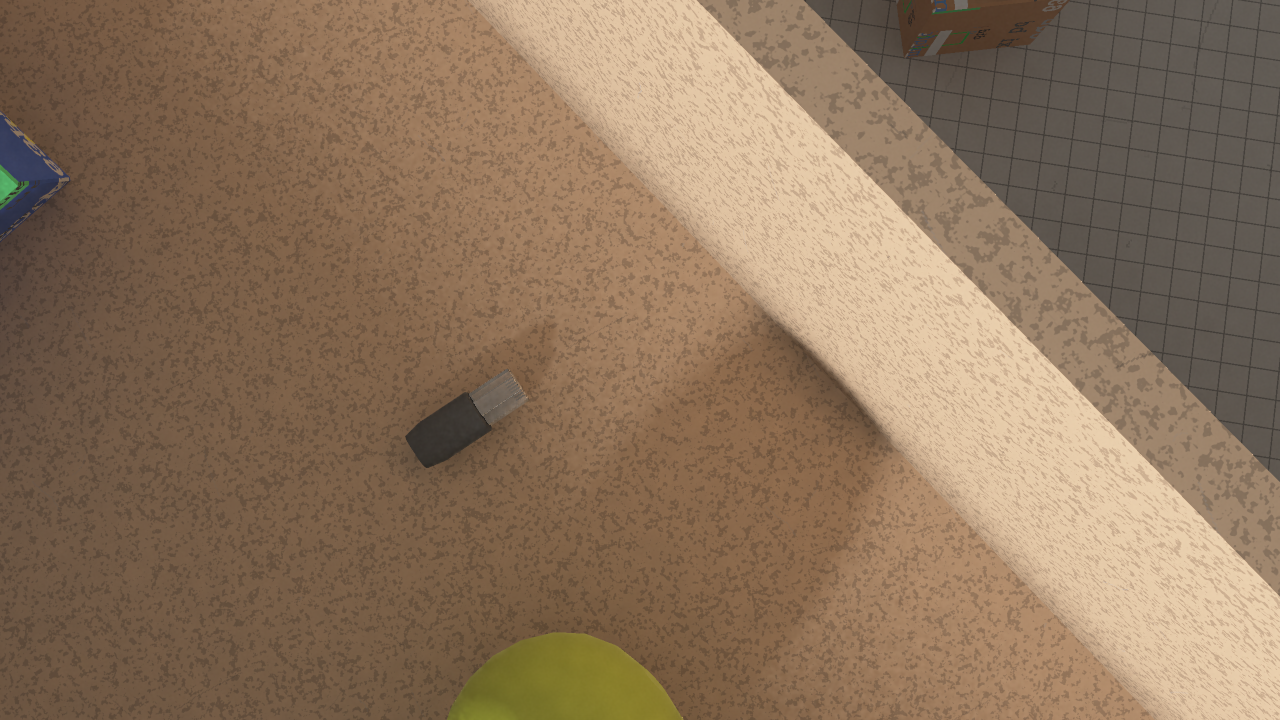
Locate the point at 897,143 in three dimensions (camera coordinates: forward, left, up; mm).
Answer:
(192, -45, 38)

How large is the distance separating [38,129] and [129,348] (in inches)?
3.18

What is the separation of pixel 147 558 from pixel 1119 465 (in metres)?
0.292

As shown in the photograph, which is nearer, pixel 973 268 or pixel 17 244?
pixel 973 268

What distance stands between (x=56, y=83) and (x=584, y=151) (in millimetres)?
178

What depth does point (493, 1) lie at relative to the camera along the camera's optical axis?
1.102ft

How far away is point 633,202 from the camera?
36.1cm

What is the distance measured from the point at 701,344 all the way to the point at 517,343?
0.060m

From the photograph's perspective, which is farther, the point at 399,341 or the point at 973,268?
the point at 399,341

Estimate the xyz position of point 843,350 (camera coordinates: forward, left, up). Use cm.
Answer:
(30.8, -5.7, 0.3)

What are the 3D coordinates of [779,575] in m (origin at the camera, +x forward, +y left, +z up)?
(0.349, -0.044, -0.069)

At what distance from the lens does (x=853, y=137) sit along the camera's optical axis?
192 mm

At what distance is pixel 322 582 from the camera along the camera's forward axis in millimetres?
350

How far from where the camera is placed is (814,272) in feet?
0.885

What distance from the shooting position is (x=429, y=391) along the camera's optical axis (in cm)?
35.5

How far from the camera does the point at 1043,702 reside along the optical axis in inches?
13.57

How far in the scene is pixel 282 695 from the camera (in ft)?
1.136

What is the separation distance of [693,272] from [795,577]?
0.104m

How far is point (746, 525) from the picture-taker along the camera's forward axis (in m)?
0.351

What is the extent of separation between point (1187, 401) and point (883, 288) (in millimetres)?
66
